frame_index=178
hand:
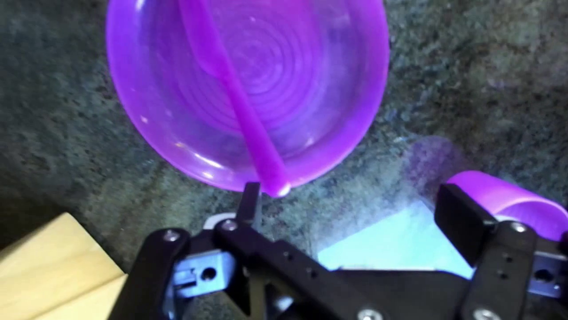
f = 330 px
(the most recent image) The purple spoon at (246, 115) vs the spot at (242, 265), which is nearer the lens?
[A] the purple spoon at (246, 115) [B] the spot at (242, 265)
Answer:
[B]
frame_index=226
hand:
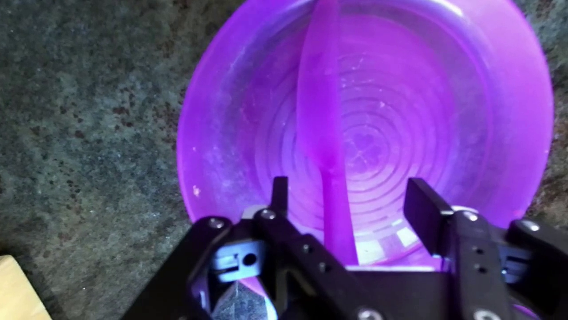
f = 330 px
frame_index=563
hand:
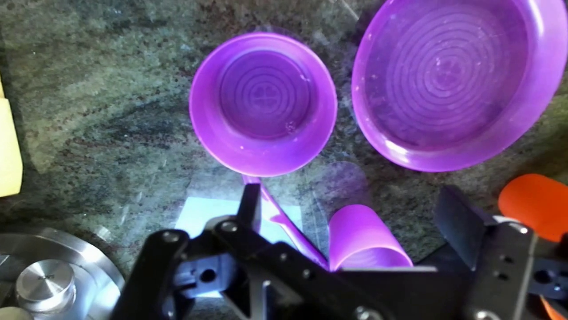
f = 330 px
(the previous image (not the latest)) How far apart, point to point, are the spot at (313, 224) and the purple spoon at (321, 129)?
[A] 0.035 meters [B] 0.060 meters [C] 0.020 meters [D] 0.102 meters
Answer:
[B]
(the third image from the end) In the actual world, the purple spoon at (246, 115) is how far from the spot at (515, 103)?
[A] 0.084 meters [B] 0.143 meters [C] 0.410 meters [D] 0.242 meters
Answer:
[D]
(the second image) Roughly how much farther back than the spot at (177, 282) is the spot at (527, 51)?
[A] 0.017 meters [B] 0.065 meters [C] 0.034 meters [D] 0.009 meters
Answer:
[B]
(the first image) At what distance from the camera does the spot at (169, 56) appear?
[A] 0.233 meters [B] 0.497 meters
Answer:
[A]
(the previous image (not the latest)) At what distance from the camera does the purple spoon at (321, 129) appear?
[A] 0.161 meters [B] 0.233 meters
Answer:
[A]
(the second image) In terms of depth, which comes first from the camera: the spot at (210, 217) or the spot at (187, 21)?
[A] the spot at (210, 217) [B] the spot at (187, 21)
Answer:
[A]
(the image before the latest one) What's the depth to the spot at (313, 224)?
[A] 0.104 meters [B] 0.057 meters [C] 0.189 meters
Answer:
[C]
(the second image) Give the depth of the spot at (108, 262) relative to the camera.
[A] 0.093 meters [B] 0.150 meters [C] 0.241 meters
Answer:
[C]
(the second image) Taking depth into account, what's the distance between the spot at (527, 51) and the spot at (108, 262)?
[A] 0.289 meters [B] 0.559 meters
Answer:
[A]
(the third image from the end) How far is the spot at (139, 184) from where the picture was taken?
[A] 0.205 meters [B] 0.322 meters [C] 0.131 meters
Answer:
[B]
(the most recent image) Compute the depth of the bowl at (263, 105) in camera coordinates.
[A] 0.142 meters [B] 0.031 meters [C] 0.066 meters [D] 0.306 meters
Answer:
[D]
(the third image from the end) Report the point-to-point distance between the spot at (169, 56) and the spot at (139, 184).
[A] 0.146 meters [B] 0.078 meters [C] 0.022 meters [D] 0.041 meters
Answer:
[A]
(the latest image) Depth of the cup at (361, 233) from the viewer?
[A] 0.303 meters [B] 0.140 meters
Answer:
[A]
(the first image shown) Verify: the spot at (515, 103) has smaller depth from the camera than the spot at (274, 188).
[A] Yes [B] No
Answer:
[B]
